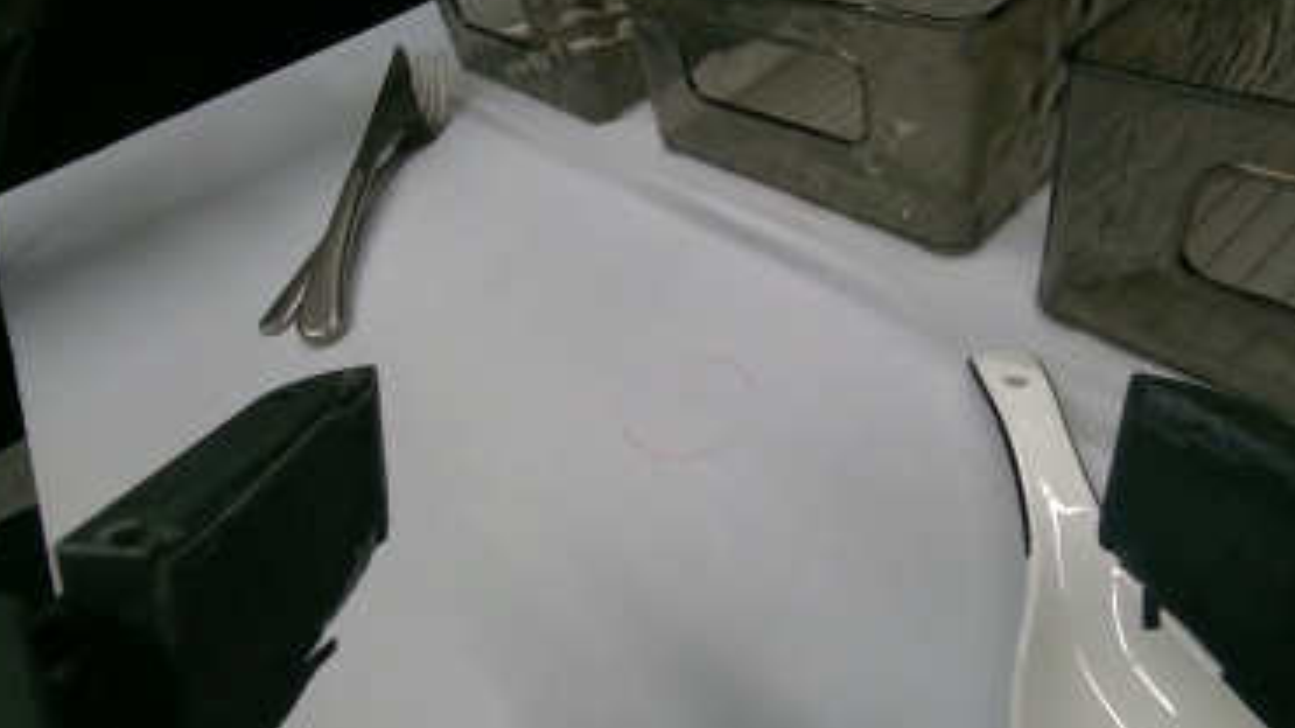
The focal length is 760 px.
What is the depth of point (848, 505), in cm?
18.7
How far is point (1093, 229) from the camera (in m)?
0.187
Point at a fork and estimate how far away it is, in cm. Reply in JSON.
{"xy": [302, 306], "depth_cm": 30.1}
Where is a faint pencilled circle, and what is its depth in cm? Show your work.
Pixel: (687, 407)
Endpoints: (623, 429), (753, 385)
Apparent size = √((753 - 623)² + (429 - 385)²) = 137 px
Physical size ≈ 4.0 cm
Distance from the camera = focal length × physical size / apparent size = 760 × 4.0 / 137 = 22.2 cm
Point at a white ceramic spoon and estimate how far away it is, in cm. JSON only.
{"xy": [1121, 691], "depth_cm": 14.3}
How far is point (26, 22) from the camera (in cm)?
31.8
